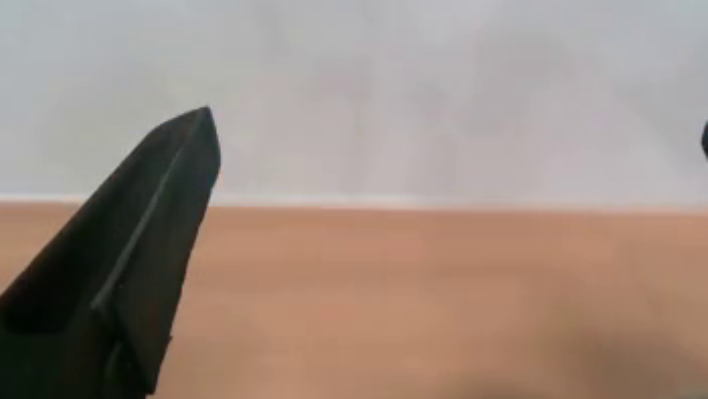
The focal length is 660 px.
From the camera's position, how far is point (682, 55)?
2.323 feet

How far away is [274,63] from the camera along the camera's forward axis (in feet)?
2.210

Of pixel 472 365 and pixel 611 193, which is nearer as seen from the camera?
pixel 472 365

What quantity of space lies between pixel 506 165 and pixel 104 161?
0.450 m

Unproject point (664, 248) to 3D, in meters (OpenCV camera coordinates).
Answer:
(0.383, 0.060, 0.779)

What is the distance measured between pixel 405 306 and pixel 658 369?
25.2 centimetres

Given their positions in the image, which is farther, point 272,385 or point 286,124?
point 286,124

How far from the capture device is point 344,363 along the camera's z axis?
0.592 m

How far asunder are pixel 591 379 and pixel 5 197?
631mm

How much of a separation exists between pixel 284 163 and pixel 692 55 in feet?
1.583

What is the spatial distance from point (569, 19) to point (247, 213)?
41.1cm

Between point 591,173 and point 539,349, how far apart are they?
275 mm

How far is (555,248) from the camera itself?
0.753m

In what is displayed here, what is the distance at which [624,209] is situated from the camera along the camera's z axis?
2.746ft

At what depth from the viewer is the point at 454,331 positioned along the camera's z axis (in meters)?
0.636

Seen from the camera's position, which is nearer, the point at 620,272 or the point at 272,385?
the point at 272,385

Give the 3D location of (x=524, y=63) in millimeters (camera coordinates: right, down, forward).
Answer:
(188, -148, 697)

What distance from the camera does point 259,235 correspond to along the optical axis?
724 mm

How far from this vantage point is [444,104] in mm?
719

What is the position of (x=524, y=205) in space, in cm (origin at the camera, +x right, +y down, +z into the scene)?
(21.8, 0.7, 81.4)

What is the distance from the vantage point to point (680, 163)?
80.4 centimetres
